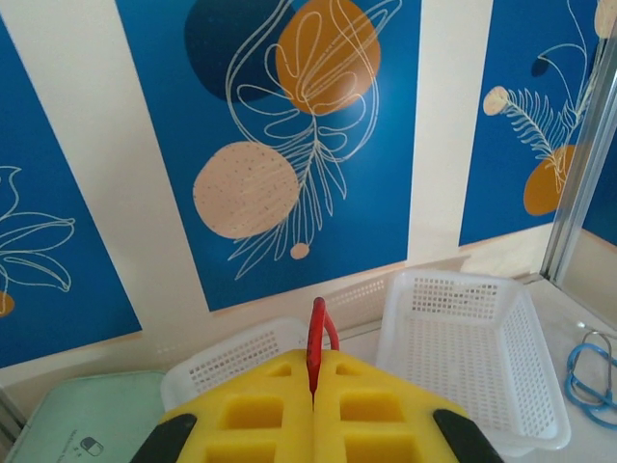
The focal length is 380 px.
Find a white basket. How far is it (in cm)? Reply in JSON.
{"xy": [461, 337], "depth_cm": 76.7}
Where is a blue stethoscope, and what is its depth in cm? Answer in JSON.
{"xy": [599, 402], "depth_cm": 62.8}
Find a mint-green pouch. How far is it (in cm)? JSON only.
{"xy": [94, 419], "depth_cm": 59.1}
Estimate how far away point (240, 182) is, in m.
0.611
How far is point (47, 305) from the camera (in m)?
0.614
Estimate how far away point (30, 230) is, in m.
0.550
